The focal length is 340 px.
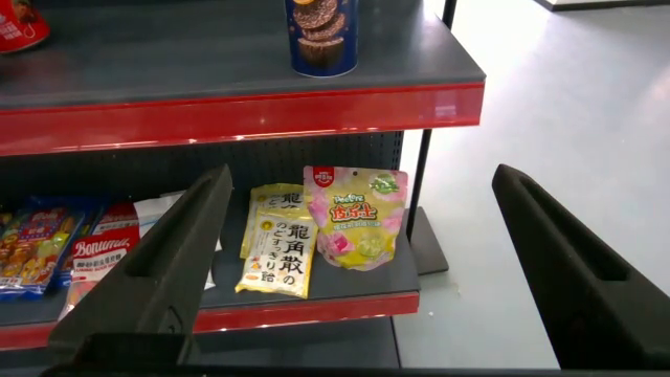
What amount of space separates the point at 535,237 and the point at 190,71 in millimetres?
343

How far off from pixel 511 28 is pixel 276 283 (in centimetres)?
276.3

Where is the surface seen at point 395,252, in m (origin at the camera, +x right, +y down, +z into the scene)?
(0.121, 0.130, 0.701)

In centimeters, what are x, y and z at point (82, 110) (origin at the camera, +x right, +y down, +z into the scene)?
(-22.3, -6.9, 30.2)

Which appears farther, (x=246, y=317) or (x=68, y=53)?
(x=246, y=317)

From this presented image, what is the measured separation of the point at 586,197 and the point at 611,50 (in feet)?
5.054

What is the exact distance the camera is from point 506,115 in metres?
1.896

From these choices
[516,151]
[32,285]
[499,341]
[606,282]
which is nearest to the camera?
[606,282]

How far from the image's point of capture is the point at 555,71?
2.192 metres

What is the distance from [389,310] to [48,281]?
0.637 meters

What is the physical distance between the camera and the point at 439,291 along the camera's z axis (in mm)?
1208

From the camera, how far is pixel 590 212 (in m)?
1.462

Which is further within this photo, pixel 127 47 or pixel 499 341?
pixel 499 341

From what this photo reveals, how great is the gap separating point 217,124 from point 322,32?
0.405 feet

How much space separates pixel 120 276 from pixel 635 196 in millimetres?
1988

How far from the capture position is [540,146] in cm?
174.0

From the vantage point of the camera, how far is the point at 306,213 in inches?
29.33

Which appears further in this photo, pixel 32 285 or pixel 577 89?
pixel 577 89

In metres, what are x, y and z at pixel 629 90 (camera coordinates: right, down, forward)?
(1.762, -0.591, 2.070)

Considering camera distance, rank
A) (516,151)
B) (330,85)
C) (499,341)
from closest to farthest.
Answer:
1. (330,85)
2. (499,341)
3. (516,151)

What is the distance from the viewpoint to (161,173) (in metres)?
0.776

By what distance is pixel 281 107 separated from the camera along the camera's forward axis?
12.31 inches

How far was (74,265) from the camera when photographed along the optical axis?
64.6cm
